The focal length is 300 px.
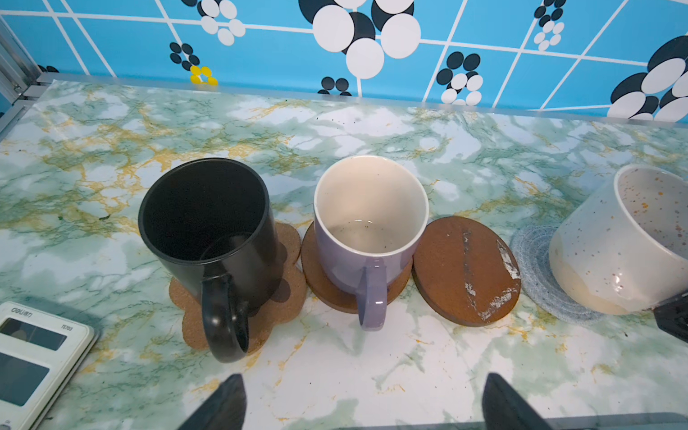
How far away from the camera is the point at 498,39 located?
0.41m

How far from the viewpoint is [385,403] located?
0.788ft

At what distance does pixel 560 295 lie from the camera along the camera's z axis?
0.948ft

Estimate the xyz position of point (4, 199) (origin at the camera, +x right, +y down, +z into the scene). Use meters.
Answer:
(-0.335, -0.014, 0.323)

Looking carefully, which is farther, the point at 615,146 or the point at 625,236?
the point at 615,146

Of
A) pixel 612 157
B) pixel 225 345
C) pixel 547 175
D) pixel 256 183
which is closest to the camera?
pixel 225 345

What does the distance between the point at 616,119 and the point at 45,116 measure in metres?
0.80

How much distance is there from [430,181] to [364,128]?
0.379 ft

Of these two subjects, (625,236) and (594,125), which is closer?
(625,236)

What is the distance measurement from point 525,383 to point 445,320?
80 millimetres

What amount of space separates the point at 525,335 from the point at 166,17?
54.2 centimetres

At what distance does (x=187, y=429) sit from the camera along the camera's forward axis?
71mm

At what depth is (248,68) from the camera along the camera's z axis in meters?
0.45

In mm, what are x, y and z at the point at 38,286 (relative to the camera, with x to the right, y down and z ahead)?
(-261, 58, 278)

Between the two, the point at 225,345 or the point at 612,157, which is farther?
the point at 612,157

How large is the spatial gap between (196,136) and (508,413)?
0.41 m

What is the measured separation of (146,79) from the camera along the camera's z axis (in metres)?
0.47

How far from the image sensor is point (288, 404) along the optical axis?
23.8 centimetres

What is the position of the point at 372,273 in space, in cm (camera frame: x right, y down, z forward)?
(2.1, 3.7, 20.8)

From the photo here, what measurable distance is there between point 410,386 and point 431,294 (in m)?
0.07

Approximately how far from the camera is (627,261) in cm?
20.5

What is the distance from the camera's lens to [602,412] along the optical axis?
24.1 centimetres

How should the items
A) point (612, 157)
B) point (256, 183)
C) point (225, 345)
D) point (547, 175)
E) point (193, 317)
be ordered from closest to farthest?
point (225, 345) → point (256, 183) → point (193, 317) → point (547, 175) → point (612, 157)
